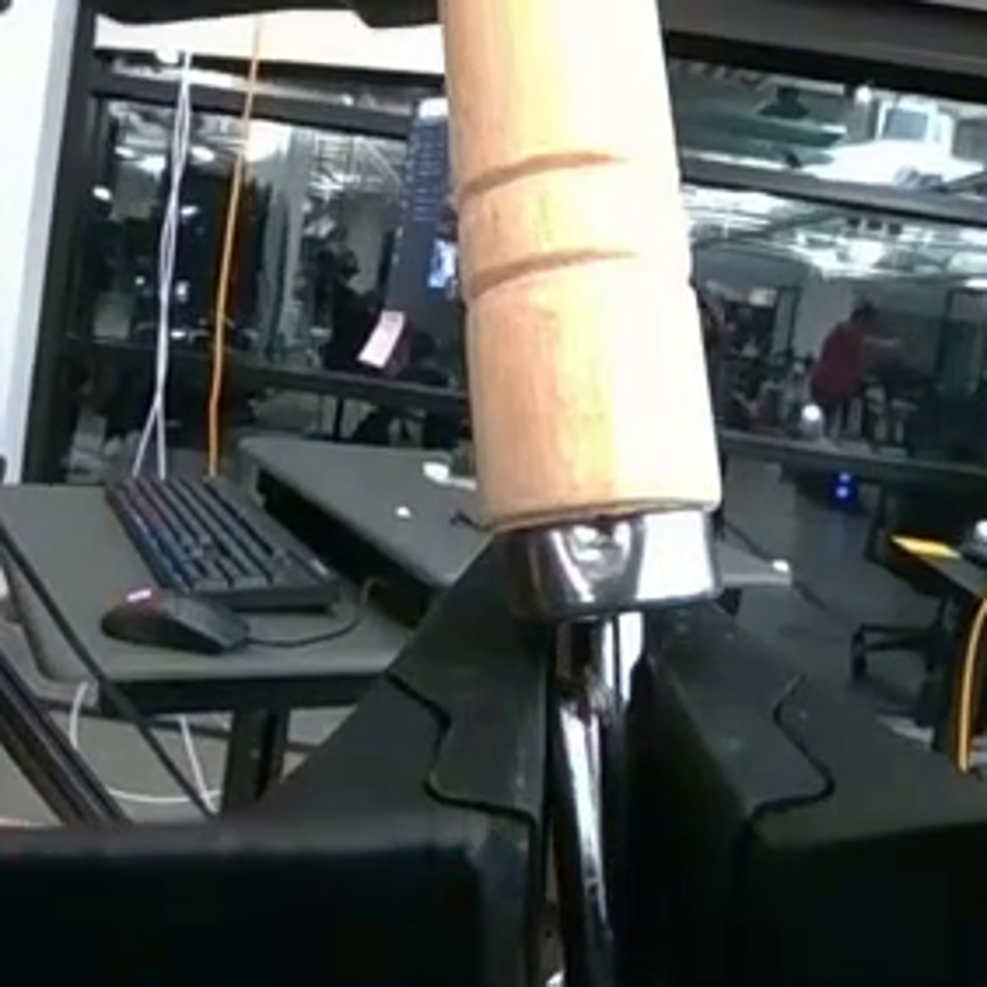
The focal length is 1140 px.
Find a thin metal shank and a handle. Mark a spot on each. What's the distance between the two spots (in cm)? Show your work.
Thin metal shank: pixel (621, 565), depth: about 7.7 cm
Handle: pixel (589, 376), depth: about 7.8 cm
Difference in the image plane: about 1.3 cm
Depth difference = 7.8 - 7.7 = 0.1 cm
Total distance = sqrt(difference in the image plane^2 + depth difference^2) = sqrt(1.3^2 + 0.1^2) = 1.3 cm
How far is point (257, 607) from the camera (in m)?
1.060
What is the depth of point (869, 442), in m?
3.742
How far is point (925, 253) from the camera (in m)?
3.729
